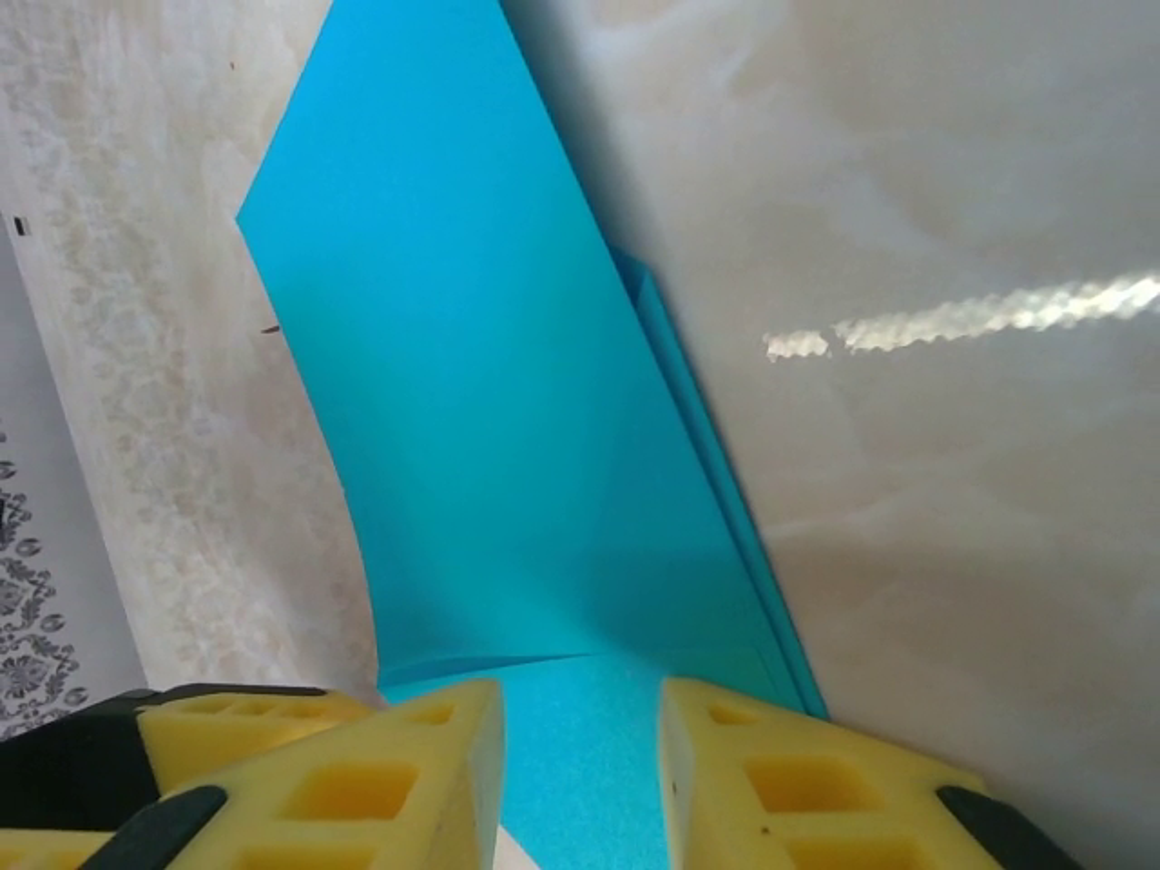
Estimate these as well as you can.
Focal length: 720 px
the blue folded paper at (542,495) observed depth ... 10 cm
